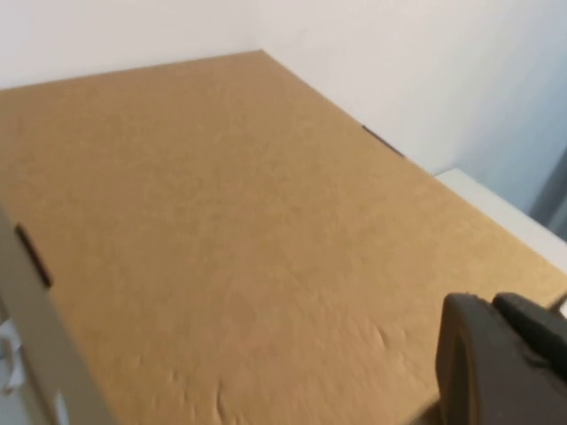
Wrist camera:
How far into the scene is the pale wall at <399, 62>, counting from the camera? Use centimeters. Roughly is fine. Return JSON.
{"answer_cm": 63}

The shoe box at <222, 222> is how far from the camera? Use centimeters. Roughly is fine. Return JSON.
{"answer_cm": 32}

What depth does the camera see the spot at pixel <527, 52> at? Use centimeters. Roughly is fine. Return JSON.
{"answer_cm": 80}

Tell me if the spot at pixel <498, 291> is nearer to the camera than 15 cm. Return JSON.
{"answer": false}

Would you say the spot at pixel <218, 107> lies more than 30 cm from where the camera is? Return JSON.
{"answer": true}

